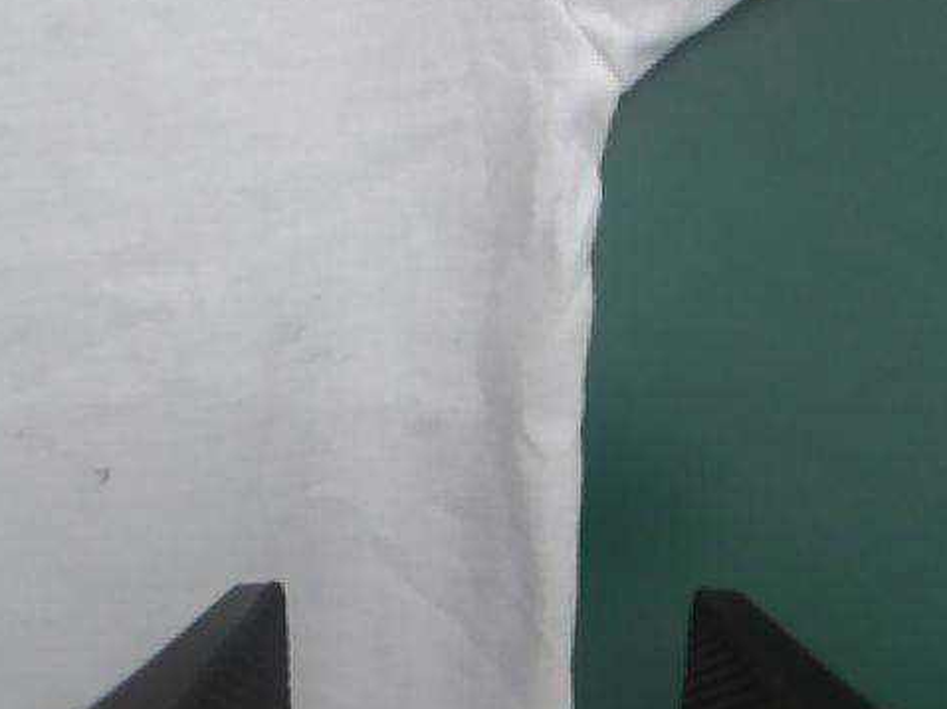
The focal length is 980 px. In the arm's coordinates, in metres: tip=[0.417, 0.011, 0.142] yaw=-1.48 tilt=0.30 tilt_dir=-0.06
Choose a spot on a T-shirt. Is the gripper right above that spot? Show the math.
T-shirt: pixel (216, 248)
Spot straight below the gripper: (469, 551)
Gap right in the image ≈ -0.046 m
Gap up in the image ≈ 0.054 m
Image right, in the arm's axes = (cos(yaw), sin(yaw)) = (cos(-1.48), sin(-1.48)) = (0.091, -0.996)
Image up, in the arm's axes = (-sin(yaw), cos(yaw)) = (0.996, 0.091)
Move = gap right * image right + gap up * image up = -0.046 * (0.091, -0.996) + 0.054 * (0.996, 0.091) = (0.050, 0.051) m
Goal = tip + move = (0.417, 0.011) + (0.050, 0.051) = (0.467, 0.062) m
Length of the move = sqrt(0.050^2 + 0.051^2) = 0.071 m
Lined up (within 0.02 m)? 0.071 >= 0.02, so no
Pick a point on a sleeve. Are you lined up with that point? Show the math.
Sleeve: pixel (634, 14)
Spot straight below the gripper: (469, 551)
Gap right in the image ≈ 0.027 m
Gap up in the image ≈ 0.097 m
Image right, in the arm's axes = (cos(yaw), sin(yaw)) = (cos(-1.48), sin(-1.48)) = (0.091, -0.996)
Image up, in the arm's axes = (-sin(yaw), cos(yaw)) = (0.996, 0.091)
Move = gap right * image right + gap up * image up = 0.027 * (0.091, -0.996) + 0.097 * (0.996, 0.091) = (0.099, -0.018) m
Goal = tip + move = (0.417, 0.011) + (0.099, -0.018) = (0.516, -0.007) m
Length of the move = sqrt(0.099^2 + (-0.018)^2) = 0.101 m
Lined up (within 0.02 m)? 0.101 >= 0.02, so no
